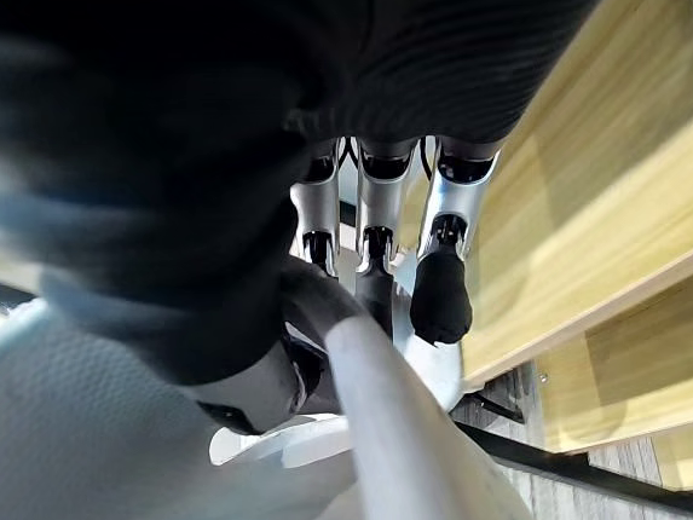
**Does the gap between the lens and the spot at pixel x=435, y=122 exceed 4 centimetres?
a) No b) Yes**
b

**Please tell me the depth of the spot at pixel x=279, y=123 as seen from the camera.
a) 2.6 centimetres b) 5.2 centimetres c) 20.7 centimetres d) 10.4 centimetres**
b

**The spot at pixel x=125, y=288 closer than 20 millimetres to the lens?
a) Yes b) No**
b

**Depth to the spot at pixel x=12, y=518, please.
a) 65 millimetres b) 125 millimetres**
a

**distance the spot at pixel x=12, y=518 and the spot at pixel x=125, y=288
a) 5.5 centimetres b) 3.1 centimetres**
a

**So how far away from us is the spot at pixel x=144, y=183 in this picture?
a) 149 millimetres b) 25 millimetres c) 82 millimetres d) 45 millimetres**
d

